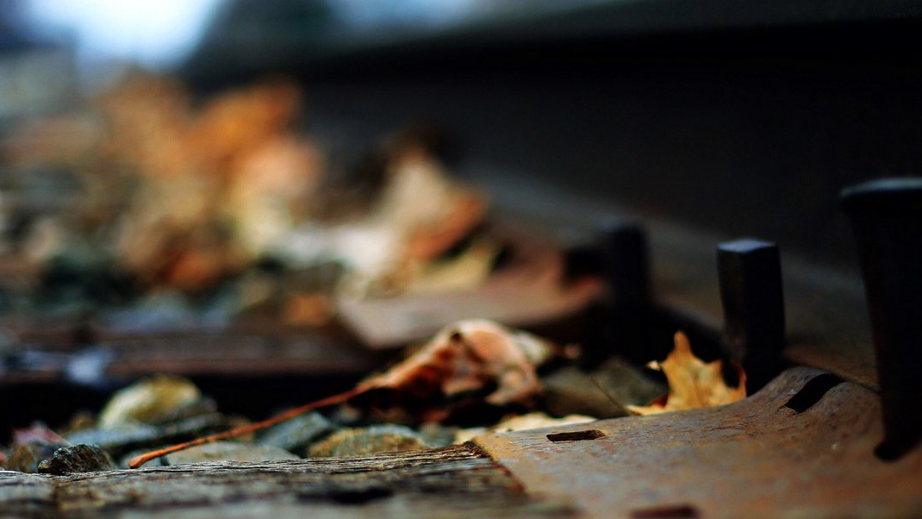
Figure out whether the yellow leaf seen at [692, 382] or the rusty tie plate seen at [748, 461] is nearer the camera. Answer in JSON. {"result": "rusty tie plate"}
How long would a straight line from the rusty tie plate seen at [748, 461] to the railroad spike seen at [903, 297] be? Measure in centimetres. Answer in JSON. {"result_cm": 6.8}
Give me the direct distance from the dry leaf seen at [466, 368] to the yellow leaf seen at [692, 382]. Measure in centimetres. Answer in JSON. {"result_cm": 8.9}
For this image, determine the depth of the railroad spike seen at [903, 297]. Measure in centimetres. Answer in JSON. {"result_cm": 54.2}
